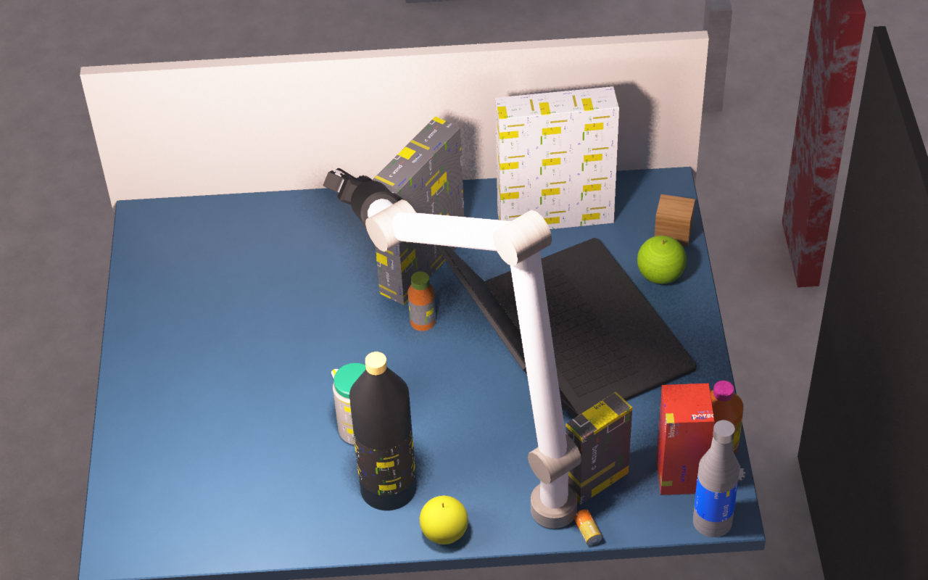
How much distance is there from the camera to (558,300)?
3.095 meters

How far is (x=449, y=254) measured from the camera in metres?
2.940

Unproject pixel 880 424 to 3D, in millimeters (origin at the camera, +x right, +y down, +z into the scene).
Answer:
(739, 239, 3248)

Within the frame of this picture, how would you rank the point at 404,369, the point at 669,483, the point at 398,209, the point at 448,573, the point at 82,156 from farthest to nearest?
1. the point at 82,156
2. the point at 448,573
3. the point at 404,369
4. the point at 669,483
5. the point at 398,209

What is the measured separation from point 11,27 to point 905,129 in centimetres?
294.4

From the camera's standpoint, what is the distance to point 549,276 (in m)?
3.133

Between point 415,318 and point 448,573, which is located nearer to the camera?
point 415,318

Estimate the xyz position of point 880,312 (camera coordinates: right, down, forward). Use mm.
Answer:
(728, 40, 3199)

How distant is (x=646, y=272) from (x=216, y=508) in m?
0.824

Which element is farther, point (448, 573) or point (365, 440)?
point (448, 573)

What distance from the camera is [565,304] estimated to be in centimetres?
308.9

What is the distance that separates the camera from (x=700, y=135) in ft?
15.501

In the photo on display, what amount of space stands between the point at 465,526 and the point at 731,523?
40.4 cm

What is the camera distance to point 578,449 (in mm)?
2733

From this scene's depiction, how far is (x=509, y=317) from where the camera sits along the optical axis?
3.056 m

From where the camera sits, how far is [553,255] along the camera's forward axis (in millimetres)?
3167

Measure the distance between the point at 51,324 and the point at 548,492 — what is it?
1.957 metres
